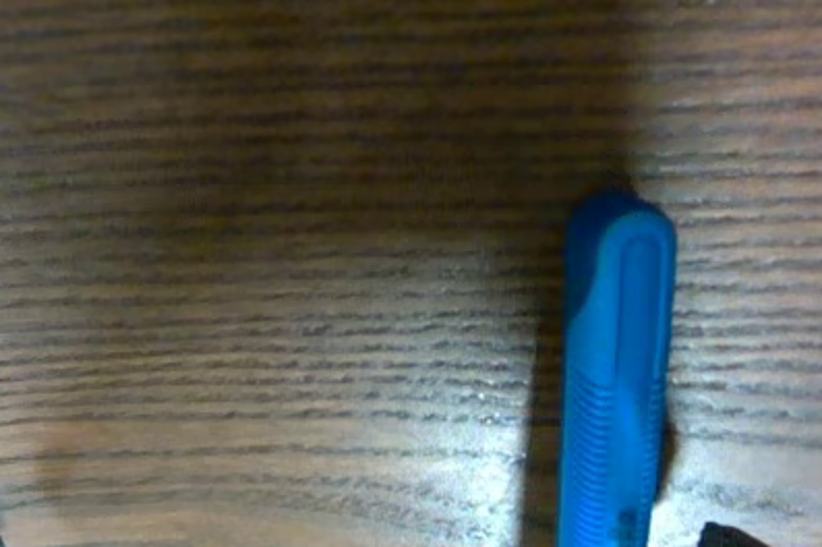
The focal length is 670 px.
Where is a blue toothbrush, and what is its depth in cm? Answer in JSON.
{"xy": [620, 231], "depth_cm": 7.5}
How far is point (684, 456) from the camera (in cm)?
10.0
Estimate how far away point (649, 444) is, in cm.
8.6
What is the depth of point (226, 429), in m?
0.10
